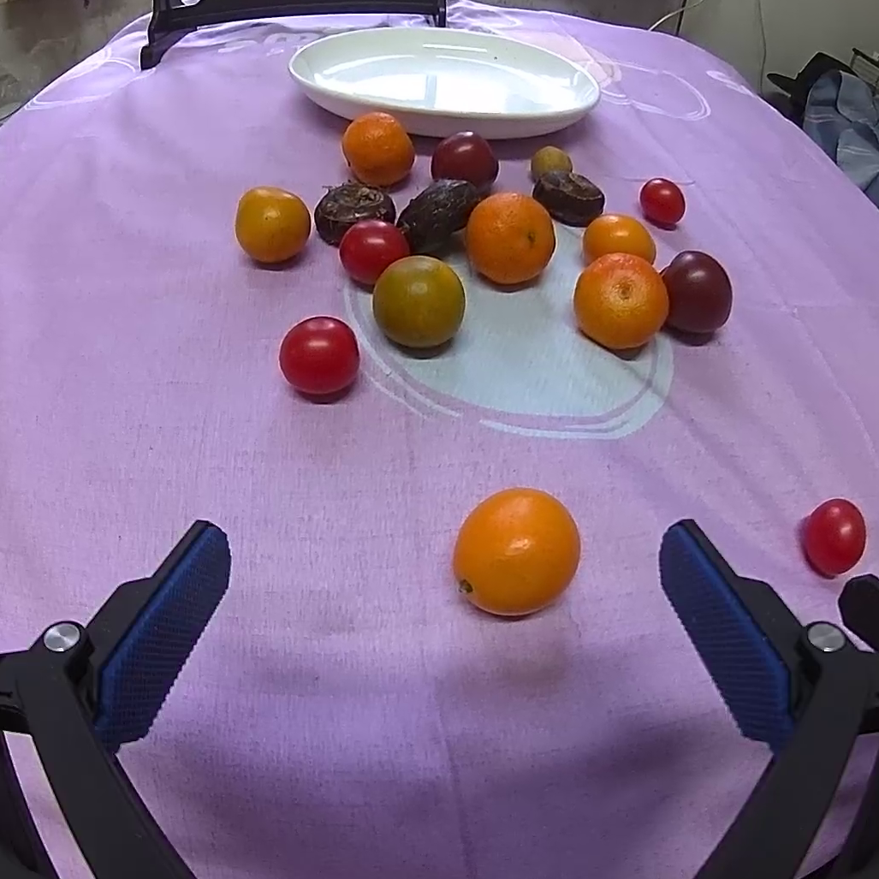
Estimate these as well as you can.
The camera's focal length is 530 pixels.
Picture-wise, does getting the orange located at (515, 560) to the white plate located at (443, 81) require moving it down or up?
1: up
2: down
1
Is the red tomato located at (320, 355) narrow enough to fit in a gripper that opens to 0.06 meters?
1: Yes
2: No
1
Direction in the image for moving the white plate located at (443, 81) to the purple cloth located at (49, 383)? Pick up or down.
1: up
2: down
2
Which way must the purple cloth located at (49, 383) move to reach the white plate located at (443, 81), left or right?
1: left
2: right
2
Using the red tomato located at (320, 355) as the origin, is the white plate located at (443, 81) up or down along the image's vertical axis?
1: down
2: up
2
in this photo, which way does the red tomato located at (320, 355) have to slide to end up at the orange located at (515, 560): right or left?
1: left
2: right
2
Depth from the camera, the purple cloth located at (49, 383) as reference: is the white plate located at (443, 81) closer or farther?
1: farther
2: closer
1
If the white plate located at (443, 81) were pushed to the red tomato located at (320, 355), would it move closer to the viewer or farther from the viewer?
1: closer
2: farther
1
